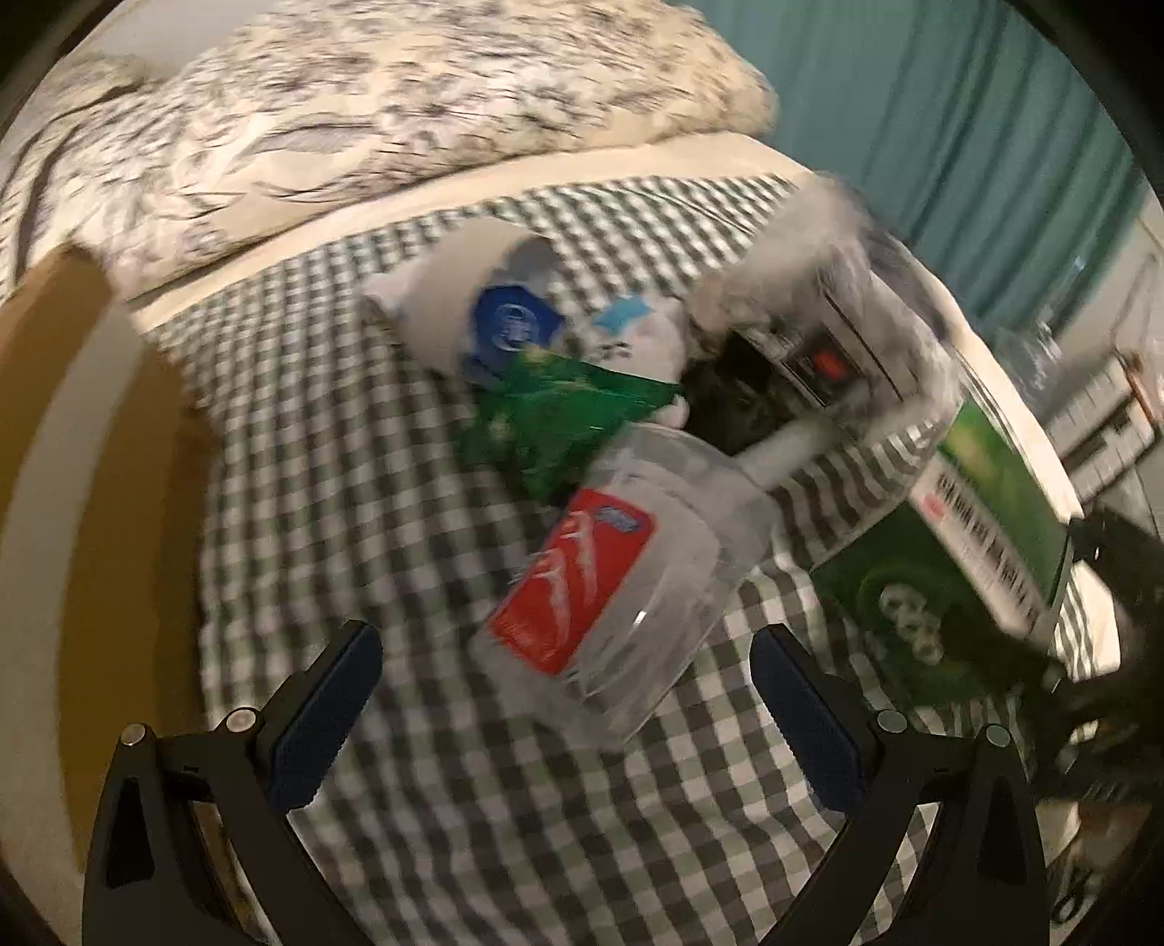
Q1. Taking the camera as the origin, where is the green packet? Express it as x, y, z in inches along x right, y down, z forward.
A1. (-0.1, -1.3, 6.5)

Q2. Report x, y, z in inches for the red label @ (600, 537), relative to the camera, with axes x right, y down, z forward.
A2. (0.4, 0.4, 4.6)

